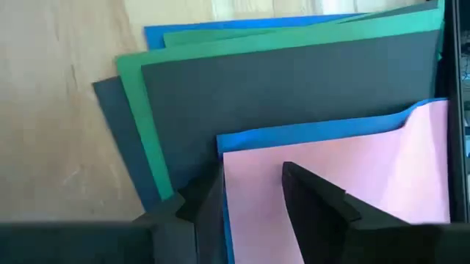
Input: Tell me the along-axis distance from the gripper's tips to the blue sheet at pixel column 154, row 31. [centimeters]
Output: 0.9cm
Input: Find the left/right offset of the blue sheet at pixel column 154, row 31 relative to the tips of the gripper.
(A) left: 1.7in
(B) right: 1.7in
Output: (A)
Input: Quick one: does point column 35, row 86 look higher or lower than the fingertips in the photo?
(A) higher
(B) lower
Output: (A)
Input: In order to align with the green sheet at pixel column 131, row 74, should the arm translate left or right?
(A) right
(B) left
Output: (B)
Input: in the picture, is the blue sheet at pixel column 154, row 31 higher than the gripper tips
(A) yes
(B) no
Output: (A)
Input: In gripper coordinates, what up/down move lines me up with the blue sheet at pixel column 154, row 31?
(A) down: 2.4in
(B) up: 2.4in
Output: (B)
